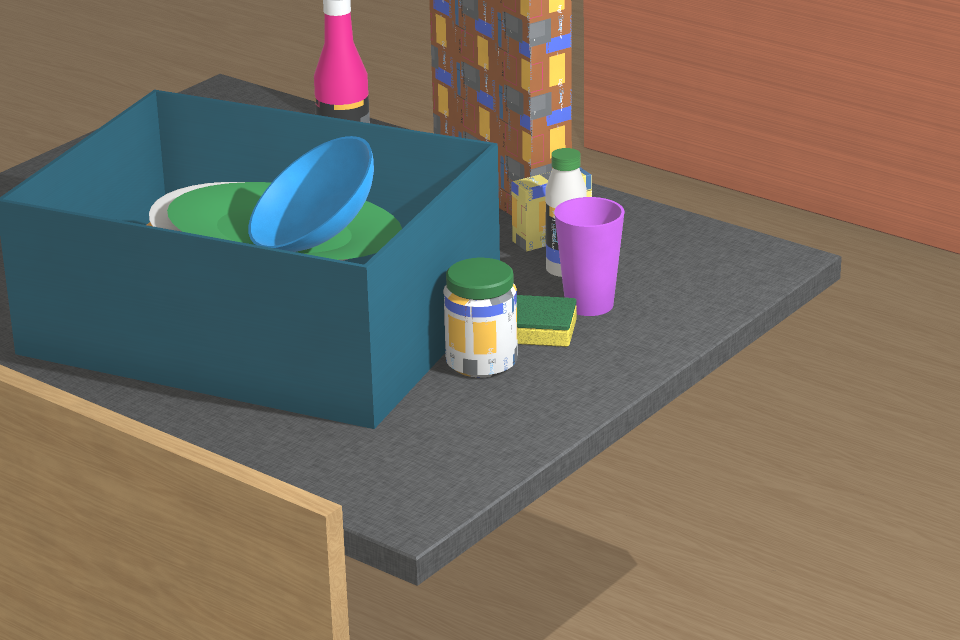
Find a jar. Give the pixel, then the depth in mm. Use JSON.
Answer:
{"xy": [480, 317], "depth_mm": 2302}

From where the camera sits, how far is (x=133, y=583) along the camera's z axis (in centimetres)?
212.3

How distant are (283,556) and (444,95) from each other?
2.863 ft

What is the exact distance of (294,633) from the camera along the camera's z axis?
2.00 metres

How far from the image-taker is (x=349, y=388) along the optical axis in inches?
88.47

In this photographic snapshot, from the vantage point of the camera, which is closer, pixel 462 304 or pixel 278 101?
pixel 462 304

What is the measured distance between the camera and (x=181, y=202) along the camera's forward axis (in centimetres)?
240.1

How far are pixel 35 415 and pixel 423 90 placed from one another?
2.85 metres

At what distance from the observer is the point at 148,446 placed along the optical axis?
6.663 ft

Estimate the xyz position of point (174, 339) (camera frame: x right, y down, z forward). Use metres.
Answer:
(-0.294, 0.019, 2.308)

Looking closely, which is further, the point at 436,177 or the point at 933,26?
the point at 933,26

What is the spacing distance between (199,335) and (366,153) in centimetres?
24.0

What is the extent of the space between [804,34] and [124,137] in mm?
1959

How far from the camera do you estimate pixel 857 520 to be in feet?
11.29

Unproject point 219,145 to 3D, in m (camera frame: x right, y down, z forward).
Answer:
(-0.278, -0.186, 2.556)

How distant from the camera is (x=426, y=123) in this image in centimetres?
475.0

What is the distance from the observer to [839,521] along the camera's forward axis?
3.44 meters

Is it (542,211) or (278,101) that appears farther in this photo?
(278,101)
